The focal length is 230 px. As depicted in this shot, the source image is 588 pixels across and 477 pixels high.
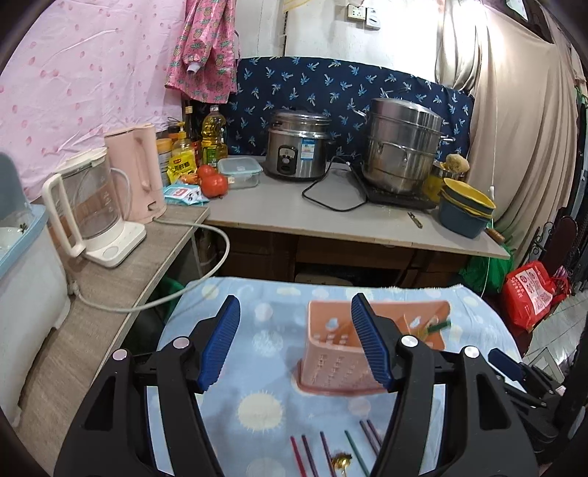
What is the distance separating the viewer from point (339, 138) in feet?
3.289

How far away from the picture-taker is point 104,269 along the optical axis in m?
0.337

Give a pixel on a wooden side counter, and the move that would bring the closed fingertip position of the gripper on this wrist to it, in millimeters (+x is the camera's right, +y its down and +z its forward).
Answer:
(110, 294), offset (-326, 65, 164)

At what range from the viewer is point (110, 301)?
28.1cm

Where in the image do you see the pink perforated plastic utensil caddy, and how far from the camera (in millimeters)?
(344, 367), 220 millimeters

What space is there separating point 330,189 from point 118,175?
68.5 centimetres

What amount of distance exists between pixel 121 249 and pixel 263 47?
1.089m

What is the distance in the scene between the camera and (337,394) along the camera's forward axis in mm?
265

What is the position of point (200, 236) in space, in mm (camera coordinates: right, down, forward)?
(-312, -5, 707)

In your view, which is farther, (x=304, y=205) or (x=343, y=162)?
(x=343, y=162)

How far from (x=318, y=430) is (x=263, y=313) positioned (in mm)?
210

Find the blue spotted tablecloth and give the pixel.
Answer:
(257, 367)

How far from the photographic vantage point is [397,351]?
0.071 m

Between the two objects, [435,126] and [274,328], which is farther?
[435,126]

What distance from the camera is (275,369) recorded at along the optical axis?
0.299 meters

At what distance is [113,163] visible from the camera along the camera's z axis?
1.195 ft

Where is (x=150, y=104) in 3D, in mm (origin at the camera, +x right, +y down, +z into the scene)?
(-585, -547, 662)

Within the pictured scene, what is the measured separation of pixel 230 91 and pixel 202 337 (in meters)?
1.046

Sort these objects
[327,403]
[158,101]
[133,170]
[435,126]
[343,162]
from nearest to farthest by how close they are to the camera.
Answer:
[327,403], [133,170], [435,126], [158,101], [343,162]

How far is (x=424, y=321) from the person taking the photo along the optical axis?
0.263m
